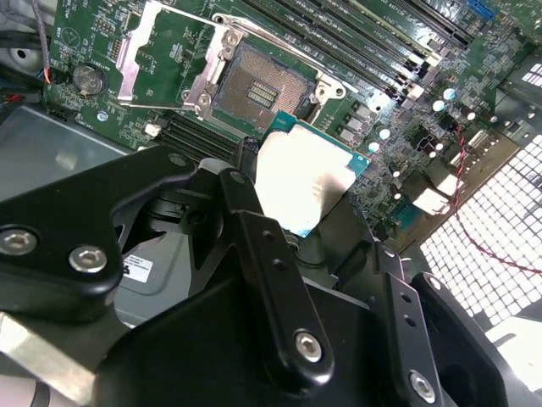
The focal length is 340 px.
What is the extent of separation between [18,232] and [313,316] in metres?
0.059

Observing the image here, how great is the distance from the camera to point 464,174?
25.3 centimetres

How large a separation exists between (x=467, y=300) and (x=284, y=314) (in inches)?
7.51

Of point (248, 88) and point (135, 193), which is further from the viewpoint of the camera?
point (248, 88)

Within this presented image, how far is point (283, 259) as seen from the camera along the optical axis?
0.274 feet

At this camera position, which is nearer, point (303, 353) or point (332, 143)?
point (303, 353)

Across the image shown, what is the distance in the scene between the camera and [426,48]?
0.710 feet

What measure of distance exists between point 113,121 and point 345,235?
0.207 metres

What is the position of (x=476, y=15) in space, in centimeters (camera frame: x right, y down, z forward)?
(13.1, -11.7, 21.0)

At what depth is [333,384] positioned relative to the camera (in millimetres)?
66

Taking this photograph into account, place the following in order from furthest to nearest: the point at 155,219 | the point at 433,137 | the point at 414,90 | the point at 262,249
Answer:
the point at 433,137 → the point at 414,90 → the point at 155,219 → the point at 262,249

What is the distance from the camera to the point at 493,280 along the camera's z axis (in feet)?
0.655

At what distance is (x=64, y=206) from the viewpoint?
0.233 ft

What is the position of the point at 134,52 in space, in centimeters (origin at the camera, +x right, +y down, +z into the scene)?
(-7.3, -8.0, 17.9)

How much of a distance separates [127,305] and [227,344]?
13.0cm

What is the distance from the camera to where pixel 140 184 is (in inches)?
3.50

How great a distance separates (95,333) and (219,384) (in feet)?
0.083

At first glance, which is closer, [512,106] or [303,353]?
[303,353]

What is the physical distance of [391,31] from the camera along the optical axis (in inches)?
8.43

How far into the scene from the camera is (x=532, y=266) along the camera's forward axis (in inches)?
7.14

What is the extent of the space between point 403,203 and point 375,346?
228 millimetres

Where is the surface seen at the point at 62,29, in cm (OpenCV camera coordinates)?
(-13.9, -11.5, 22.2)

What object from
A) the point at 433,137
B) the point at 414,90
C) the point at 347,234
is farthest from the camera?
the point at 433,137
